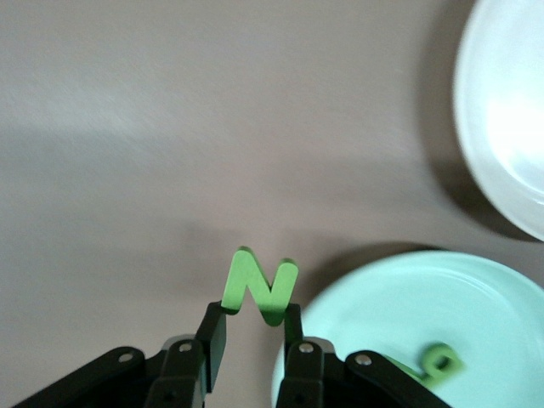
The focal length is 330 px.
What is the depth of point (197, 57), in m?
0.203
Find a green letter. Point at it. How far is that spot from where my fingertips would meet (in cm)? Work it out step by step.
Where the fingertips would meet: at (254, 332), depth ≈ 16.4 cm
Green letter: at (246, 274), depth ≈ 14.6 cm
Forward = object depth - fingertip depth = 14.6 - 16.4 = -1.8 cm
Right of the fingertips ≈ -0.2 cm
Down from the fingertips ≈ -3.3 cm
Straight-line distance = sqrt(forward^2 + right^2 + down^2) = sqrt((-1.8)^2 + (-0.2)^2 + (-3.3)^2) = 3.8 cm
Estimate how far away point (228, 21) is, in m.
0.199
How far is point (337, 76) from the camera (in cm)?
20.3
